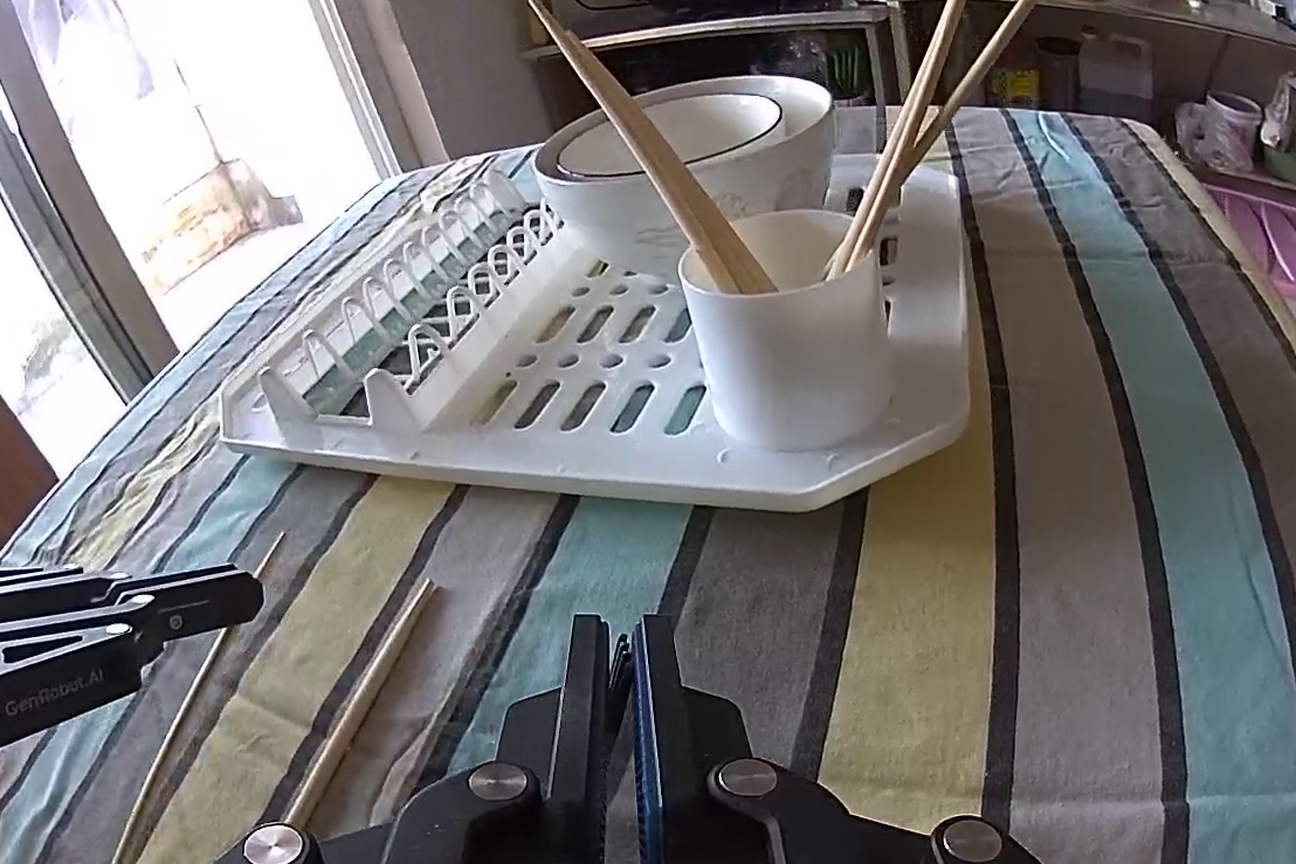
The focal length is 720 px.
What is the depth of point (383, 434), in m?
0.32
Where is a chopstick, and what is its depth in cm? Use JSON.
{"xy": [710, 234], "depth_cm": 24.5}
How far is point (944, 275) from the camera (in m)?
0.29
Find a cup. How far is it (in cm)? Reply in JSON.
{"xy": [794, 361], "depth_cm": 21.6}
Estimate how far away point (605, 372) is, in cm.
31.3
